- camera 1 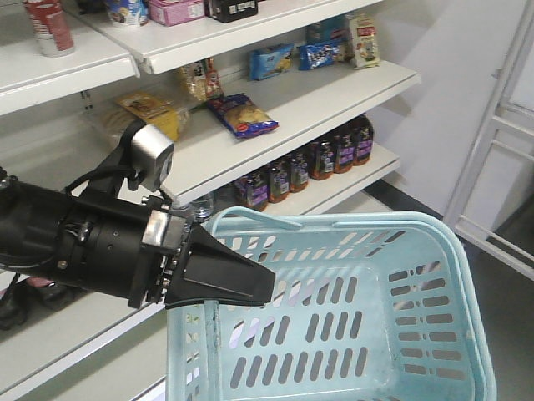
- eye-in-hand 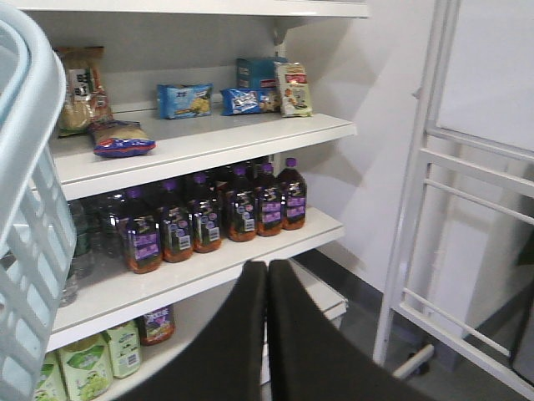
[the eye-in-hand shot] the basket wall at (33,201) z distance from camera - 0.211 m.
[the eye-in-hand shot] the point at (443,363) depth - 1.210 m.
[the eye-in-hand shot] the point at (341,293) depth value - 1.437 m.
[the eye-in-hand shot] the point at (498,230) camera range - 1.062 m.
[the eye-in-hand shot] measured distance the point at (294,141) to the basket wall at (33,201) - 0.779 m.
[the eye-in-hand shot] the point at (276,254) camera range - 1.021 m.
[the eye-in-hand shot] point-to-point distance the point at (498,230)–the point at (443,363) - 0.435 m.
